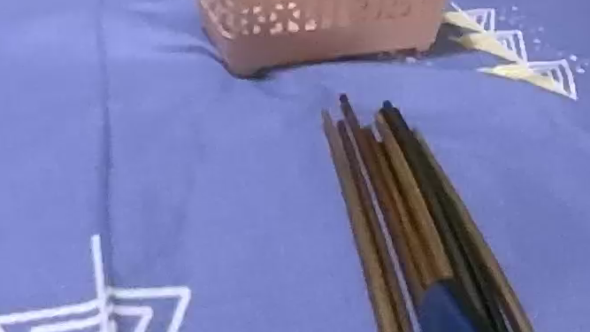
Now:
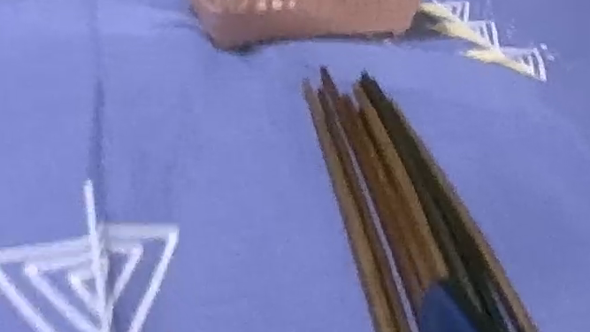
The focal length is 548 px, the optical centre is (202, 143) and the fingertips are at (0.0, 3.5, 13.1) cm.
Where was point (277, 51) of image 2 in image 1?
[294, 77]
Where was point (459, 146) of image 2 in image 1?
[485, 177]
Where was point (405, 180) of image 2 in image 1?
[427, 219]
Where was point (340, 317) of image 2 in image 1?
out of view
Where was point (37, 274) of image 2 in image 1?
out of view
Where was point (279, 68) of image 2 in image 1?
[297, 96]
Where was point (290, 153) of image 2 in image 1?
[307, 193]
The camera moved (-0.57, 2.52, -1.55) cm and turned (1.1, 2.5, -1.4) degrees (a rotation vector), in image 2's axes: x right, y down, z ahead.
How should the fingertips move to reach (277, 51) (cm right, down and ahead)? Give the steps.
In image 1: (294, 77)
Lens distortion: small
With the camera's turn undone = (294, 77) rotated by (-1.1, -2.5, 1.4) degrees = (271, 90)
Parallax in y = 90 − 51 = 39 px
Pixels from centre = 90 − 143 = -53 px
Depth = (focal length × move down − pixels from centre × move ahead) / parallax = (548 × 2.52 − (-53) × (-1.55)) / 39 = (1380.96 − 82.15) / 39 = 1298.81 / 39 = 33.3 cm
Right of the camera = (x − centre x) × depth / focal length = (277 − 202) × 33.3 / 548 = 4.6 cm
Down from the camera = (y − centre y) × depth / focal length = (51 − 143) × 33.3 / 548 = -5.6 cm
From the fingertips = (right, down, depth) − fingertips = (4.6, -5.6, 33.3) − (0.0, 3.5, 13.1) = (4.6, -9.1, 20.2) cm
Is that point where the fingertips would close? no
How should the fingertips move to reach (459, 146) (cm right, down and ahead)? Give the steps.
In image 1: (485, 177)
Lens distortion: too large to triangulate
Estimated depth ≈ 27.4 cm
Right of the camera ≈ 13.9 cm
Down from the camera ≈ 0.2 cm
From the fingertips = (right, down, depth) − fingertips = (13.9, 0.2, 27.4) − (0.0, 3.5, 13.1) = (13.9, -3.3, 14.3) cm
Is that point where the fingertips would close? no
